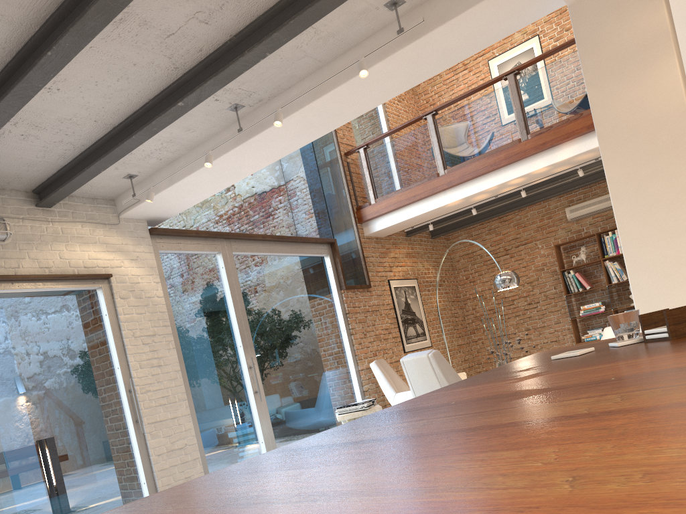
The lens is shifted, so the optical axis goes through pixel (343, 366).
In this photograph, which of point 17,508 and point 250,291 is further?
point 250,291

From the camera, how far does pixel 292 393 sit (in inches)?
281

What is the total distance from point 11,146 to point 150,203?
1.36 metres

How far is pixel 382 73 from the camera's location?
12.6ft

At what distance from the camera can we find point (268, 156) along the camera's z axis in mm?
4860

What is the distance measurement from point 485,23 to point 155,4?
75.1 inches

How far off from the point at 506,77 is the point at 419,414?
24.2 feet

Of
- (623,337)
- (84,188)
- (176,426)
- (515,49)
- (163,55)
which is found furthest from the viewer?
(515,49)

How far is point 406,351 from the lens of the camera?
9.18 m

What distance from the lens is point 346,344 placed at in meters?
8.15

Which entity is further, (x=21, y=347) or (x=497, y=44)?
(x=497, y=44)

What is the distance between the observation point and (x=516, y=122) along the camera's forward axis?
7.30m

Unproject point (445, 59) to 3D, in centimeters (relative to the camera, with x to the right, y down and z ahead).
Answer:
(67, -203, 385)

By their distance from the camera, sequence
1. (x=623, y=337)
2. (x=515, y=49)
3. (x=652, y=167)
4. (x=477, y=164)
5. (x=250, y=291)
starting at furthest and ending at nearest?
1. (x=515, y=49)
2. (x=477, y=164)
3. (x=250, y=291)
4. (x=652, y=167)
5. (x=623, y=337)

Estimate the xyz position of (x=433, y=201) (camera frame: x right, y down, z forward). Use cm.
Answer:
(125, -229, 813)

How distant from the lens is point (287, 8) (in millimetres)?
3187

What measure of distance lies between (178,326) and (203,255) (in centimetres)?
93

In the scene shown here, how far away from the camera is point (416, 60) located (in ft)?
12.4

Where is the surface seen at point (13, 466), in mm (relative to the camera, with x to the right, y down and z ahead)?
(-2544, 775, 4503)

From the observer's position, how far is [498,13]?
3447 mm

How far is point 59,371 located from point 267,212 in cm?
409

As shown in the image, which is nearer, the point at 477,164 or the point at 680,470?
the point at 680,470

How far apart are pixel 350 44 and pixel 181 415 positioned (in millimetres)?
3588
